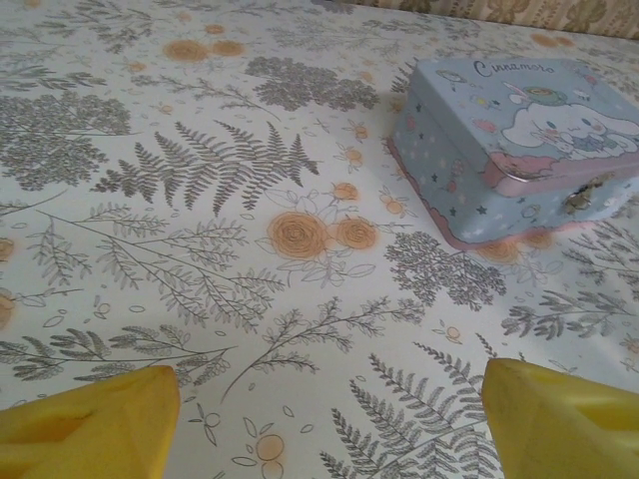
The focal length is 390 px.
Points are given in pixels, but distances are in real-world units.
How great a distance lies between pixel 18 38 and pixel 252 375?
0.36 m

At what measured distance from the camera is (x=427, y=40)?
1.594 feet

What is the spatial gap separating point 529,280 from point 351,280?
0.13m

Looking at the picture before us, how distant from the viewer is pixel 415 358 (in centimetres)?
22.3

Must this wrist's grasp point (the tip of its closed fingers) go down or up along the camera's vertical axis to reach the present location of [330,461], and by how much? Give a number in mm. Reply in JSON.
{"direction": "down", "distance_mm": 71}

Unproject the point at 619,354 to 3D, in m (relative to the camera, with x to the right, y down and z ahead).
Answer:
(0.194, 0.075, 0.251)

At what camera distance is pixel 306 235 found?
26.4cm

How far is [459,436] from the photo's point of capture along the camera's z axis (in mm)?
201

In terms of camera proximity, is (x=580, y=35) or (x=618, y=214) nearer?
(x=618, y=214)

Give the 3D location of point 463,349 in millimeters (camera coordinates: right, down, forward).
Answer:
(85, 66, 233)

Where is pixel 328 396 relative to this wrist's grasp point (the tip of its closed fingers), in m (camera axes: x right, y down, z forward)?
(0.001, 0.047, 0.108)

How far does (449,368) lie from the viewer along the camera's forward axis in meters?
0.22

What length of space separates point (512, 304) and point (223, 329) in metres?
0.19

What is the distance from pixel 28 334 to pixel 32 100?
0.653ft

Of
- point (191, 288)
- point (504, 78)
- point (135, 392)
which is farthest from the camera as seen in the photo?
point (504, 78)

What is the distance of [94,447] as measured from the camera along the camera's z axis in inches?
2.47

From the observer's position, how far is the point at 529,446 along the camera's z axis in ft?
0.24

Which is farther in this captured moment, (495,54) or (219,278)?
(495,54)

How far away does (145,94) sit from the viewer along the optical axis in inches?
12.71

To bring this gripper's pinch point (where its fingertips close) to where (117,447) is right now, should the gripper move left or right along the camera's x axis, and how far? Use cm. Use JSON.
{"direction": "left", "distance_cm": 3.9}

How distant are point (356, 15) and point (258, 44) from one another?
0.16 metres

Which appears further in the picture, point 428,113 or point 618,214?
point 618,214

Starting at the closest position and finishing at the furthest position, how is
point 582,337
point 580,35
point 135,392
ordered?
point 135,392
point 582,337
point 580,35

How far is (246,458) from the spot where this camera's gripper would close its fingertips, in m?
0.11

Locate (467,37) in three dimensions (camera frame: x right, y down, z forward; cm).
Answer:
(19.4, -27.1, 51.5)

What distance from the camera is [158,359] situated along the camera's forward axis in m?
0.20

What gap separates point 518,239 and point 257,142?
0.22m
